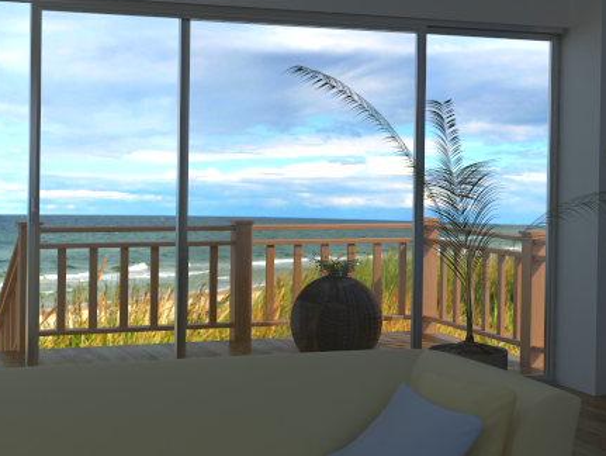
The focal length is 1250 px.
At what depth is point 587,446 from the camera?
5.53 m

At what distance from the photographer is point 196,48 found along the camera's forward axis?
614 centimetres

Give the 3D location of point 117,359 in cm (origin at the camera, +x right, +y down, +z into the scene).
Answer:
(-89, 63, 611)

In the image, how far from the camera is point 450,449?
331 centimetres

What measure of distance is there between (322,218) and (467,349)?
1.11m

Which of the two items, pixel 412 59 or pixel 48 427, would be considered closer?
pixel 48 427

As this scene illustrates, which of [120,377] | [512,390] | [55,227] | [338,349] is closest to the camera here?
[512,390]

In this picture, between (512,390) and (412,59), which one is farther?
(412,59)

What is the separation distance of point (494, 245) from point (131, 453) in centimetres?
369

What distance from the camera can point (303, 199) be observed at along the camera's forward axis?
6.40 meters

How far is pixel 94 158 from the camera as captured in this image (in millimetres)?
6003

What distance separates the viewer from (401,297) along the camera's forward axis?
6.64m

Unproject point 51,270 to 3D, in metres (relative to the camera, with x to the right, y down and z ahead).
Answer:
(-1.18, 0.20, 5.96)

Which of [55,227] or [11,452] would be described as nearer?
[11,452]

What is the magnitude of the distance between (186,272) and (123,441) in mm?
2657

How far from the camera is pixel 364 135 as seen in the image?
6505mm

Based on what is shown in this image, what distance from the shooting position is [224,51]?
20.3 feet

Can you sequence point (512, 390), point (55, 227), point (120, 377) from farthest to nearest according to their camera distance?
1. point (55, 227)
2. point (120, 377)
3. point (512, 390)

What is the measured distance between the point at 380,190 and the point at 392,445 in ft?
10.5

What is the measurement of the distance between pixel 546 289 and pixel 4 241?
6.81 metres

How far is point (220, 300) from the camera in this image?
6277 millimetres

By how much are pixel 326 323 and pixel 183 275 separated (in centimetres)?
81

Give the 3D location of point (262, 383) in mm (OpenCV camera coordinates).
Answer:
(-121, 467, 3799)
